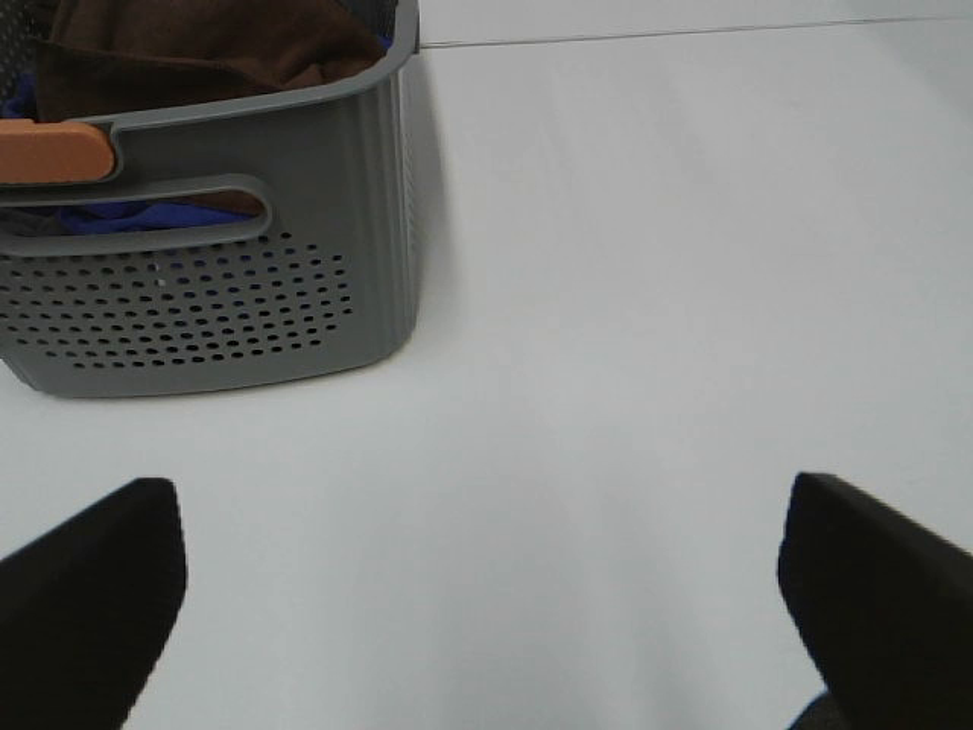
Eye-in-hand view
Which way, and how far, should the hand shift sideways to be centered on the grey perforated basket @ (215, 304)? For the grey perforated basket @ (215, 304): 12.9 centimetres left.
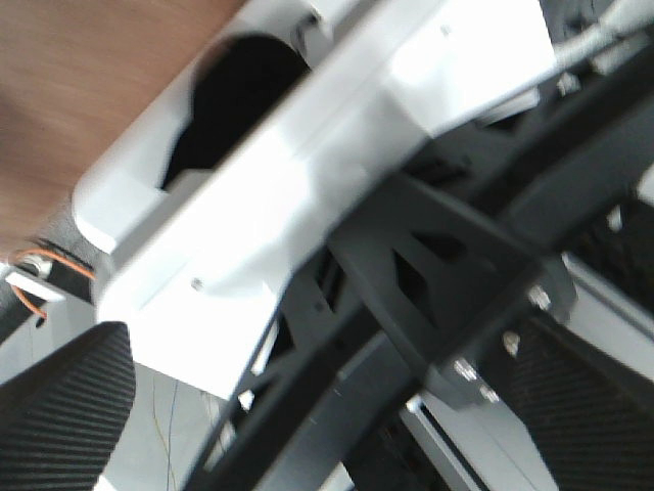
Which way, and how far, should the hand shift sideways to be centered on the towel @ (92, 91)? For the towel @ (92, 91): 6.6 centimetres left.
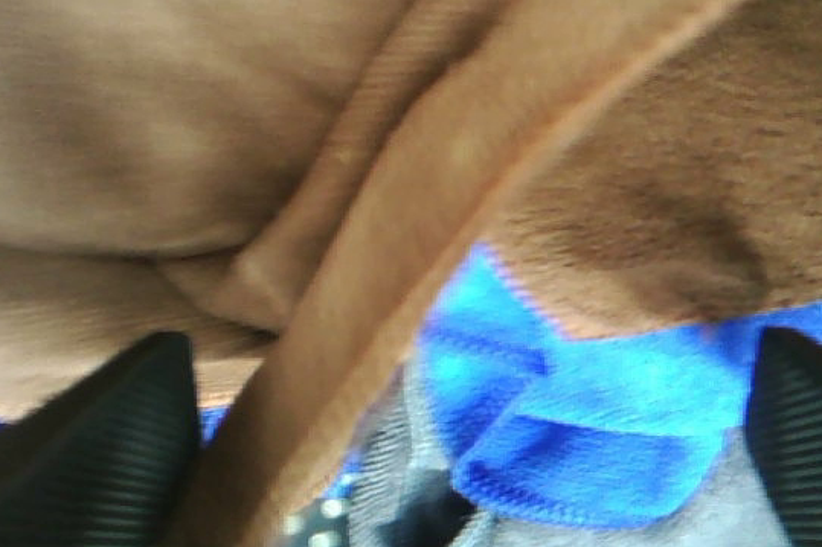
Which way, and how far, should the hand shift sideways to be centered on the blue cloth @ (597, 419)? For the blue cloth @ (597, 419): 2.6 centimetres right.
